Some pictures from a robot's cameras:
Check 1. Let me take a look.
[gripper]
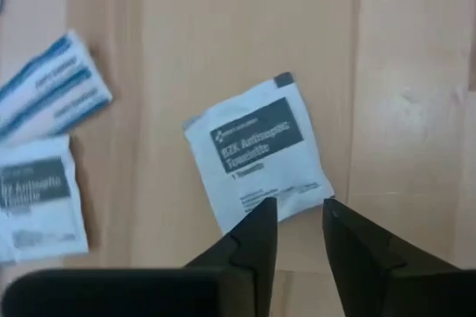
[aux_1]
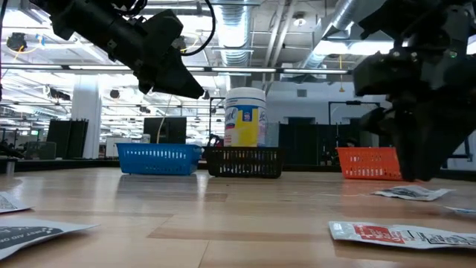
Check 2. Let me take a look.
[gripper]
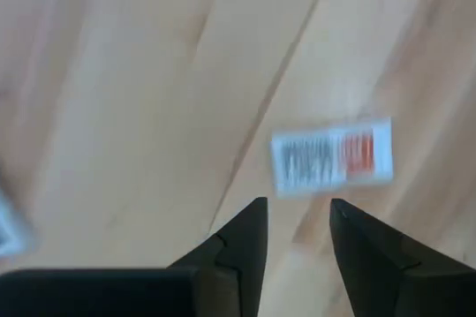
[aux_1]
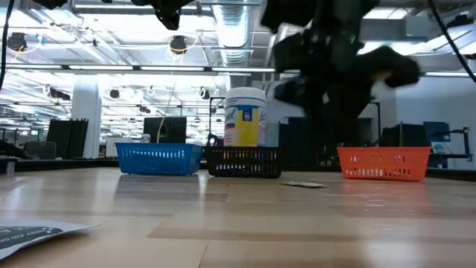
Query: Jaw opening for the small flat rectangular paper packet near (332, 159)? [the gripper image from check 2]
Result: 3.3 cm
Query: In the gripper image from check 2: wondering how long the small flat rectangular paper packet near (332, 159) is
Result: 6.4 cm
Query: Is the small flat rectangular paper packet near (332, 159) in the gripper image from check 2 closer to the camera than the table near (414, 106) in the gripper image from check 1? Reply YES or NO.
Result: NO
